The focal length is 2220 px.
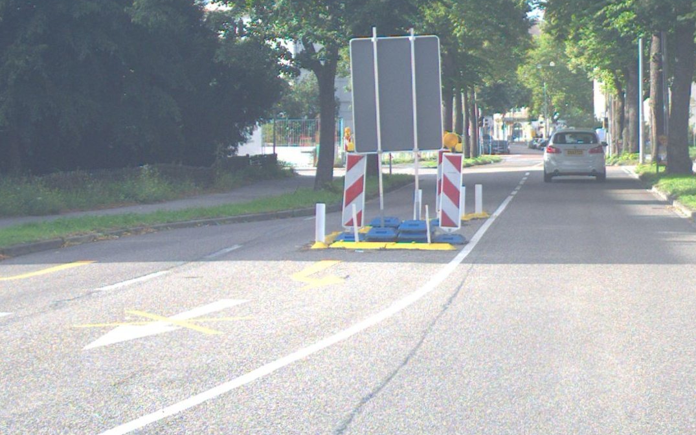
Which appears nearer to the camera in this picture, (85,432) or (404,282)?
(85,432)

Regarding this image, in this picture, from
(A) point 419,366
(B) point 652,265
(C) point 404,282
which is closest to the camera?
(A) point 419,366

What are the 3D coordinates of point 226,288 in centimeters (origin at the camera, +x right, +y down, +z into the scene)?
(-121, 70, 2218)

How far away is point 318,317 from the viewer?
19025mm

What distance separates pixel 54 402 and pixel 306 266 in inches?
510

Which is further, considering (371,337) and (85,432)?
(371,337)

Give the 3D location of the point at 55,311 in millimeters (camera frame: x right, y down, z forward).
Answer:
(-2510, 798, 19238)

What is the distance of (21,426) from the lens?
468 inches

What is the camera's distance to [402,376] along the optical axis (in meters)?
14.6

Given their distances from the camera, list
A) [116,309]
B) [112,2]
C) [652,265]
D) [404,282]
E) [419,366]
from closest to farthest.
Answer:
[419,366], [116,309], [404,282], [652,265], [112,2]

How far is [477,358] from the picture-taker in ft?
52.3

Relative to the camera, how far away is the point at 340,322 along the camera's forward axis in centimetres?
1856

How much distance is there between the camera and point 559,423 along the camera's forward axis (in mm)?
12358

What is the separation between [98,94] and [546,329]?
41.0m

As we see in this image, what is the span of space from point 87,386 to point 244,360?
193 centimetres

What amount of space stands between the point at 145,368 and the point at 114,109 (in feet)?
145

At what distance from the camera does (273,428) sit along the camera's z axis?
11917 millimetres

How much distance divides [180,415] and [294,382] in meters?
1.66

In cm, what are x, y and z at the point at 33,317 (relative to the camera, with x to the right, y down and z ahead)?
(-261, 82, 1860)

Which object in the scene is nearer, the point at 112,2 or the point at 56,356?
the point at 56,356

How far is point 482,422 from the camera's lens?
40.7 feet

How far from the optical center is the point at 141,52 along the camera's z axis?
5841 cm

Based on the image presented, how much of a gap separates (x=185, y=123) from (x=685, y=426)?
49.5 metres
